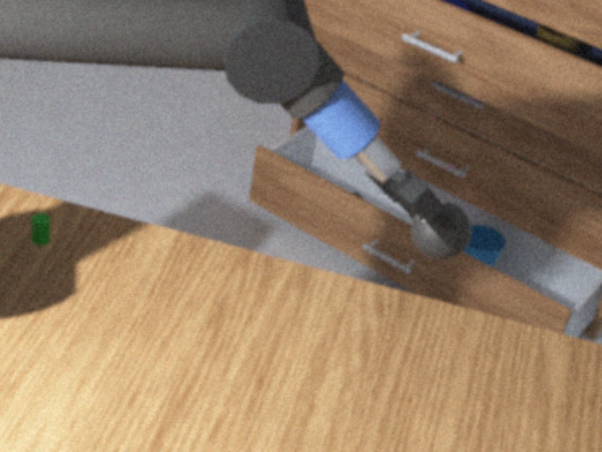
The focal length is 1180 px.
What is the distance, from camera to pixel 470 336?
1232 millimetres

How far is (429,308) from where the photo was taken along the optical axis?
4.130 ft

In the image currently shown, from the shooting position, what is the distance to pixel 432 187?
8.114 ft

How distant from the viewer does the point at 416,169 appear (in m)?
2.382

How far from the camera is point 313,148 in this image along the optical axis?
261.7 centimetres

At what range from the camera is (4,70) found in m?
2.824

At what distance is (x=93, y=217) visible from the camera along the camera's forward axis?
1.305m

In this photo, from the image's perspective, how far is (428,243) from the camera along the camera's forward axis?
1.118 m

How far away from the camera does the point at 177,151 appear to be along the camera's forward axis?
2.644 metres
